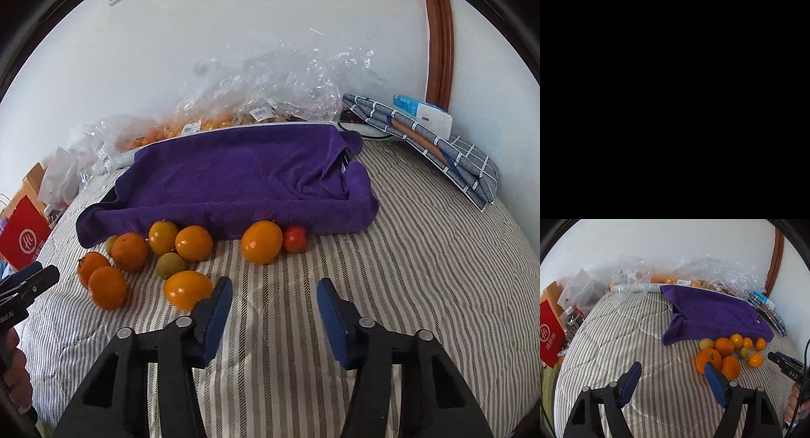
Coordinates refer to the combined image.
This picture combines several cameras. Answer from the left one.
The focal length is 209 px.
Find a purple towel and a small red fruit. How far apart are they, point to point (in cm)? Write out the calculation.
Purple towel: at (236, 179), depth ≈ 25.4 cm
Small red fruit: at (294, 238), depth ≈ 16.4 cm
Offset across the image ≈ 9.5 cm
Depth offset = 25.4 - 16.4 = 9.0 cm
Straight-line distance = √(offset across the image² + depth offset²) = √(9.5² + 9.0²) = 13.1 cm
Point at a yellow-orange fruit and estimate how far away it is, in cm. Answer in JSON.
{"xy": [186, 288], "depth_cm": 13.0}
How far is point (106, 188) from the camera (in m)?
0.32
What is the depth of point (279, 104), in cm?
33.8
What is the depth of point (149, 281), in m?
0.16
